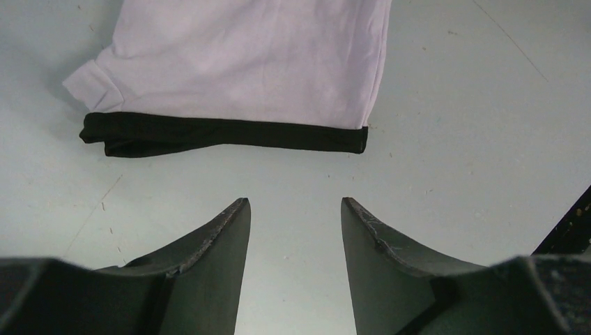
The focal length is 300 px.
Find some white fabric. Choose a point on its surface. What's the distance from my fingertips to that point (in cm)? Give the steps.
Where the fingertips would meet: pixel (294, 206), depth ≈ 14.9 cm
White fabric: pixel (274, 61), depth ≈ 22.4 cm
Forward = object depth − fingertip depth = 22.4 − 14.9 = 7.5 cm
Right of the fingertips ≈ -1.6 cm
Down from the fingertips ≈ -9.9 cm
Total distance = √(forward² + right² + down²) = √(7.5² + (-1.6)² + (-9.9)²) = 12.5 cm
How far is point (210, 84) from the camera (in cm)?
22.1
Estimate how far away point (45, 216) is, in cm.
21.9
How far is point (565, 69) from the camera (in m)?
0.248
